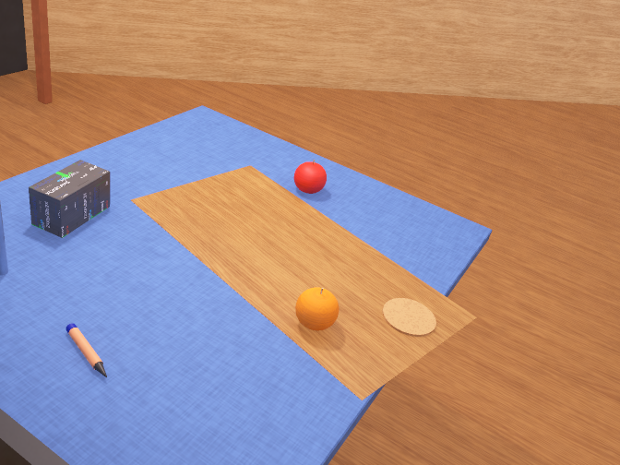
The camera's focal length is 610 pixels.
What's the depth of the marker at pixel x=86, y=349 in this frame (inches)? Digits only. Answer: 30.6
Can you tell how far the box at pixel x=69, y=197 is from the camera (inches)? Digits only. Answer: 37.7
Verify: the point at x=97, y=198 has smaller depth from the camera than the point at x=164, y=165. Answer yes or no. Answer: Yes
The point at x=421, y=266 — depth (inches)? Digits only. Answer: 43.4
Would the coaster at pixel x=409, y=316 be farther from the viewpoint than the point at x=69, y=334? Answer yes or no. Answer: Yes
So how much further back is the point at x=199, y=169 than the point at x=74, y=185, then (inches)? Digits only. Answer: 10.7
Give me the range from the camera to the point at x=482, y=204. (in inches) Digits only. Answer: 108.4
